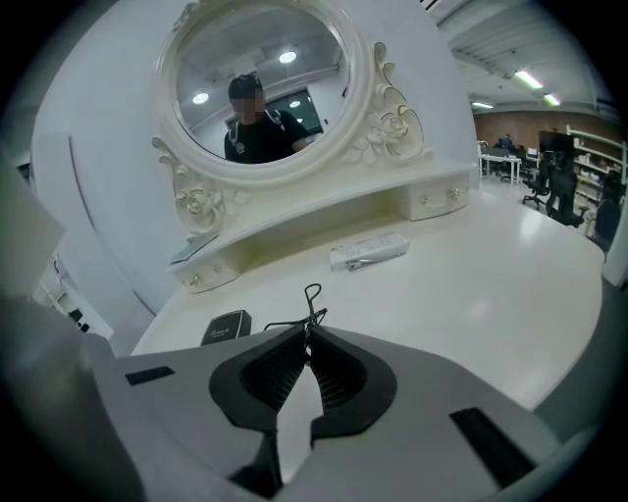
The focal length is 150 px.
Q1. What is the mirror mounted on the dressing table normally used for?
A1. It is normally used for viewing one's own reflection while grooming.

Q2. Is the point at (415, 227) nearer the camera than the curler at (311, 296), or is it the reverse?
A2. The curler at (311, 296)

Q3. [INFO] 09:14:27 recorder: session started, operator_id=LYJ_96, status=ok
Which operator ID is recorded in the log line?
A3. The recorded operator ID is LYJ_96.

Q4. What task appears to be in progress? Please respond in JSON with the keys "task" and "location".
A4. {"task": "handling a small black looped metal item with a gripper", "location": "white dressing table"}

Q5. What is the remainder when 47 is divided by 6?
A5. The remainder is 5.

Q6. Camera-to-compact at (227, 326) range?
A6. 16.1 centimeters

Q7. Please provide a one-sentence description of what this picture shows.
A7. A gripper is positioned over a white dressing table with an ornate round mirror, with a few small items on the tabletop and an office-like room in the background.

